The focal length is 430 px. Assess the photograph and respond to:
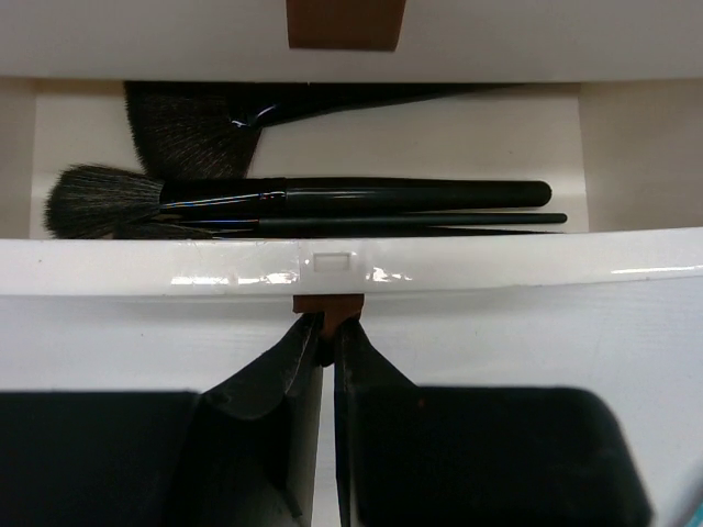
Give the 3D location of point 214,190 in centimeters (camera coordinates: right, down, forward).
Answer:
(-5.7, -3.5, 18.5)

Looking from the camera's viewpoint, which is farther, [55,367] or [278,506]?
[55,367]

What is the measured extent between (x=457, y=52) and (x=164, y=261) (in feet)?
0.324

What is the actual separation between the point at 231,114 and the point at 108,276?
10.4cm

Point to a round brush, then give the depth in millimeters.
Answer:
(104, 198), 182 millimeters

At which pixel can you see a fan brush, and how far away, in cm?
(185, 130), 18.8 cm

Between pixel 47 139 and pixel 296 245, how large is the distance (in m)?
0.146

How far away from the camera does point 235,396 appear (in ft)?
0.244

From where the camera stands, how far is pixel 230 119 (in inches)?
7.42

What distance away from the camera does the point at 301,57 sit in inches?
4.55

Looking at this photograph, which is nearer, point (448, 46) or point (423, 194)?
point (448, 46)

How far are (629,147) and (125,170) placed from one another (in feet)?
0.722

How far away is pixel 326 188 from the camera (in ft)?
0.611

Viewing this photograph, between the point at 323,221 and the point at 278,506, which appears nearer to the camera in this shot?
the point at 278,506

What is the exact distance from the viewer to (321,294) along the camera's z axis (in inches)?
4.58

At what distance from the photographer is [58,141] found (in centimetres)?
18.4

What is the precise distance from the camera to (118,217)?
181mm

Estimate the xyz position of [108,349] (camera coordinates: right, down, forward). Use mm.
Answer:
(-108, 36, 191)

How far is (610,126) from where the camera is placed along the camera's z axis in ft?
0.626
